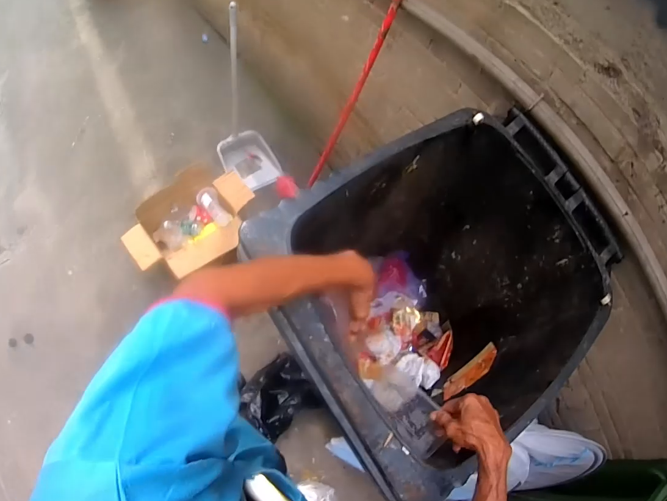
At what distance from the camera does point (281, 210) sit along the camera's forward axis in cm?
62.6

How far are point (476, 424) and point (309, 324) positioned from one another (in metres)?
0.29

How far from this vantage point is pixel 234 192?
1.38 metres

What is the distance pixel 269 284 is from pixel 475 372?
0.76 m

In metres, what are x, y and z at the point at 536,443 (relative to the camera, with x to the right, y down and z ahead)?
(0.554, 0.493, 0.775)

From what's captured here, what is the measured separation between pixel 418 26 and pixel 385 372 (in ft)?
3.31

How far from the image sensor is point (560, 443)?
75.6 centimetres

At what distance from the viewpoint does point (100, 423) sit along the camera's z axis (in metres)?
0.17

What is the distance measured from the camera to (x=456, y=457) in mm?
522

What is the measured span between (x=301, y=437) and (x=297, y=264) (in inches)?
42.34

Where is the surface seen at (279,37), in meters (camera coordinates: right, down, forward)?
(-0.216, -0.997, 1.551)

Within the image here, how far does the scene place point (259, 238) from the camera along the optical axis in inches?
23.72

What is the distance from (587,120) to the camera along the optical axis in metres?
0.63

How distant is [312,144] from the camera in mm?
1685

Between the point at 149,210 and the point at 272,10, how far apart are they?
1.06 metres

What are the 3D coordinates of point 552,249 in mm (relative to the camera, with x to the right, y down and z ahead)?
(520, 7, 772)

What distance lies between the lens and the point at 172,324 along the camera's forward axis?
26.9 centimetres
